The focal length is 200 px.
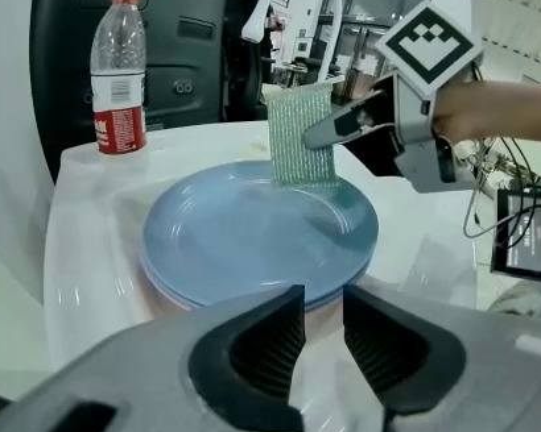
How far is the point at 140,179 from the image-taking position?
0.818 ft

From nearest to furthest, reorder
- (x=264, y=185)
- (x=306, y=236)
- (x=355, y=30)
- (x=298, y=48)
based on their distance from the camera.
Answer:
(x=306, y=236) < (x=264, y=185) < (x=298, y=48) < (x=355, y=30)

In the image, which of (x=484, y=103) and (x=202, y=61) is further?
(x=202, y=61)

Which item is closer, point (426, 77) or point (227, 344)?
point (227, 344)

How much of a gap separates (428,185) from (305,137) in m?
0.141

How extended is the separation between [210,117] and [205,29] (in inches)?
10.75

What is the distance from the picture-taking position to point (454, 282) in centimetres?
17.4

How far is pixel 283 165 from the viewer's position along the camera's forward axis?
0.239 m

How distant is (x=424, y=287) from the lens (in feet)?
0.571

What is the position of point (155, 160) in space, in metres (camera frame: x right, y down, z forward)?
(-0.171, -0.076, 0.278)

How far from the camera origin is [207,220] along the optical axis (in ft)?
0.790

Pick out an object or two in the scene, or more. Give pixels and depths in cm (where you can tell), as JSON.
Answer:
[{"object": "green mesh scrubber", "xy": [296, 132]}, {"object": "round blue plate", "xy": [244, 231], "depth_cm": 23.7}]

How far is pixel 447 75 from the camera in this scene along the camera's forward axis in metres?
0.081

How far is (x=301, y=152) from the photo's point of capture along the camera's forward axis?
0.226 meters

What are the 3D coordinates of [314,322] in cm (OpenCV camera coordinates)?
(3.3, 8.9, 15.4)

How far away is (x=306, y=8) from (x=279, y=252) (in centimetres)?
779.5

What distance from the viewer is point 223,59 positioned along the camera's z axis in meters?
0.740

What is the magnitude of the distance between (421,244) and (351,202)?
0.120 m
